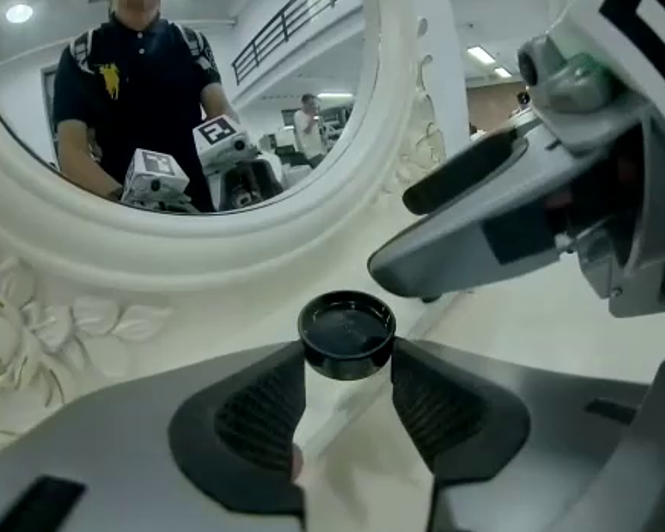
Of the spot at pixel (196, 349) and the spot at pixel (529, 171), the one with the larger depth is the spot at pixel (196, 349).
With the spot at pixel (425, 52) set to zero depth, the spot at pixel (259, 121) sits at 355.7 centimeters.
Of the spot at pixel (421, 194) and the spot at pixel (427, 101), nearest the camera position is the spot at pixel (421, 194).
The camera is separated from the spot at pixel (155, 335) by 15.4 centimeters.
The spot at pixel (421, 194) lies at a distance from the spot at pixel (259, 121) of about 478.0 centimeters.
